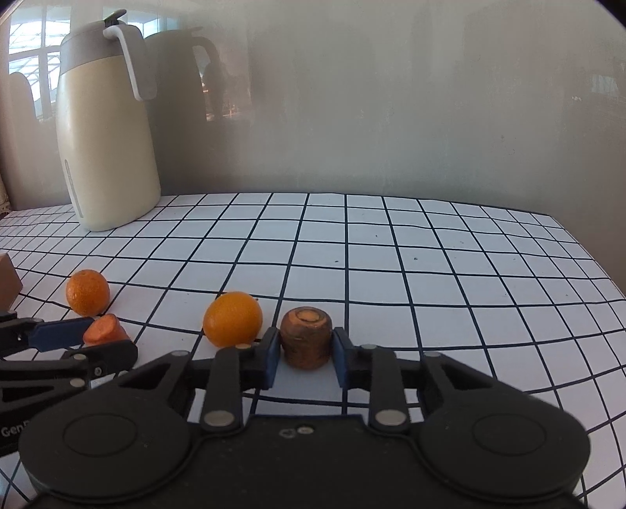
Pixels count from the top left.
Question: What's the distance from my viewpoint to the brown carrot stub located at 306,338?
(A) 0.131m
(B) 0.215m
(C) 0.352m
Answer: (A)

Question: What's the camera depth reading for the mandarin located at 232,319?
(A) 0.072m
(B) 0.154m
(C) 0.333m
Answer: (B)

Question: From where the camera stands, is point 410,293 or point 132,188 closer?
(A) point 132,188
(B) point 410,293
Answer: (B)

